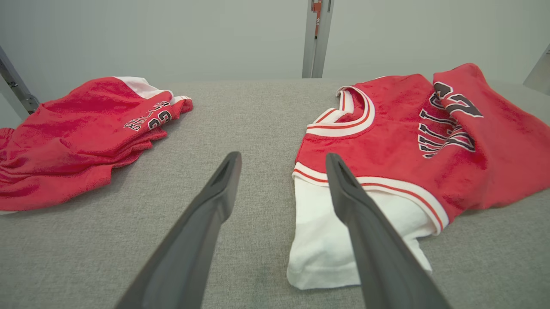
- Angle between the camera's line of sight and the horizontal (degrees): 46°
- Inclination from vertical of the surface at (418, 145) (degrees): 87°
